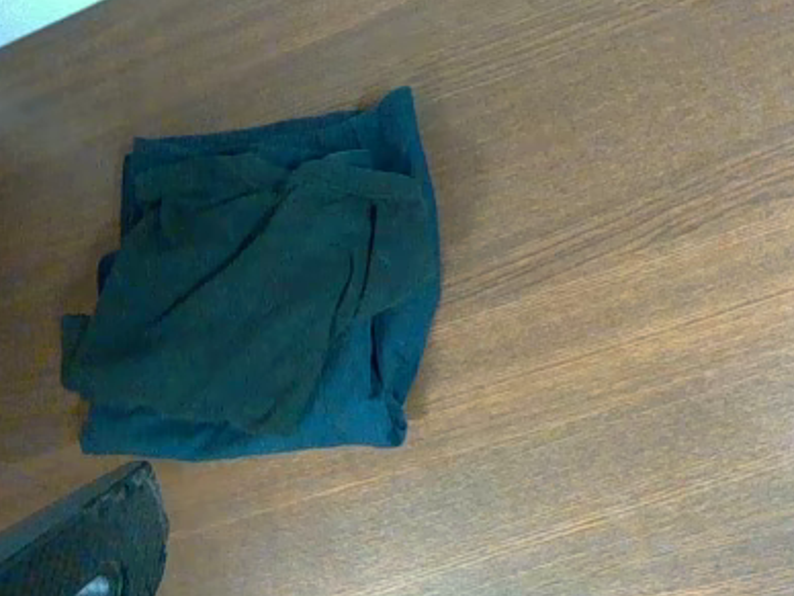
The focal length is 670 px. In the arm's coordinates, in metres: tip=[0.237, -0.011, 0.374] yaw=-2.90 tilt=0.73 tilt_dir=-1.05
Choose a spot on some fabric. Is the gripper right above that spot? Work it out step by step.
Fabric: at (240, 353)
Where the gripper would land: (620, 441)
Offset right in the image ≈ -0.242 m
Offset up in the image ≈ 0.054 m
Image right, in the arm's axes = (cos(yaw), sin(yaw)) = (cos(-2.90), sin(-2.90)) = (-0.971, -0.239)
Image up, in the arm's axes = (-sin(yaw), cos(yaw)) = (0.239, -0.971)
Move = offset right × image right + offset up × image up = -0.242 × (-0.971, -0.239) + 0.054 × (0.239, -0.971) = (0.248, 0.005) m
Goal = tip + move = (0.237, -0.011) + (0.248, 0.005) = (0.485, -0.006) m
Distance to move = √(0.248² + 0.005²) = 0.248 m
Lined up (within 0.02 m)? 0.248 ≥ 0.02, so no
